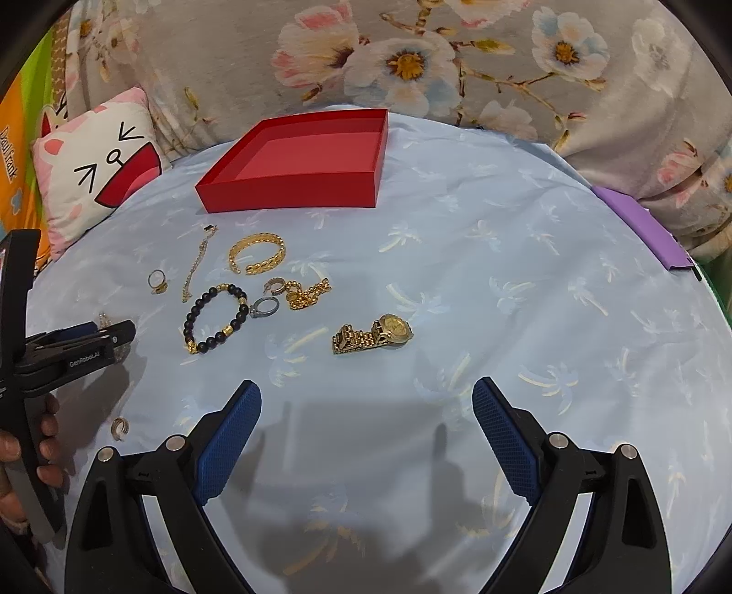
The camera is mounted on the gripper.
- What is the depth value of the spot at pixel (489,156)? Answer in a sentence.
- I'd estimate 15.0 in.
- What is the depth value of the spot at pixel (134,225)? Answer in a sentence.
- I'd estimate 13.7 in.
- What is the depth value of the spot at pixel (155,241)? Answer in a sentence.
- I'd estimate 11.8 in.
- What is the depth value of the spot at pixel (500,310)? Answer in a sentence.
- I'd estimate 8.1 in.
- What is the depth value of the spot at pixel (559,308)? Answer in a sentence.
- I'd estimate 8.0 in.
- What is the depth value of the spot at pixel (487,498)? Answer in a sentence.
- I'd estimate 4.5 in.
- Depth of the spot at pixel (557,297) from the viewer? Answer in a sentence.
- The camera is 8.4 in from the spot at pixel (557,297).
